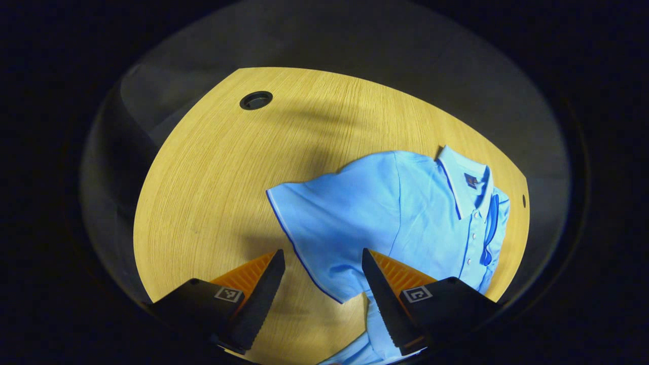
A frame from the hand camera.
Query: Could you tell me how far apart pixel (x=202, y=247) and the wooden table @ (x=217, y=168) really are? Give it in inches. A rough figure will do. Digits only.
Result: 4
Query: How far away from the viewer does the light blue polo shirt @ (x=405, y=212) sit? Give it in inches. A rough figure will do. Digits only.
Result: 6
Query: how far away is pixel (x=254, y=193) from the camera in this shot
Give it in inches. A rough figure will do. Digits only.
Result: 6
